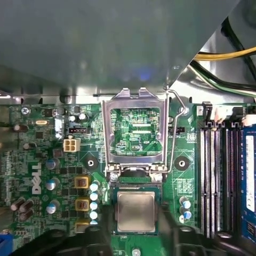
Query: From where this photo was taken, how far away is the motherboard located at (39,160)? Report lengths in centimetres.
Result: about 17.6 cm
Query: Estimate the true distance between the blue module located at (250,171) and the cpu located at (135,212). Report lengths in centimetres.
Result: about 9.1 cm
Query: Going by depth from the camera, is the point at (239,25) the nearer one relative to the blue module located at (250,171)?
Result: no
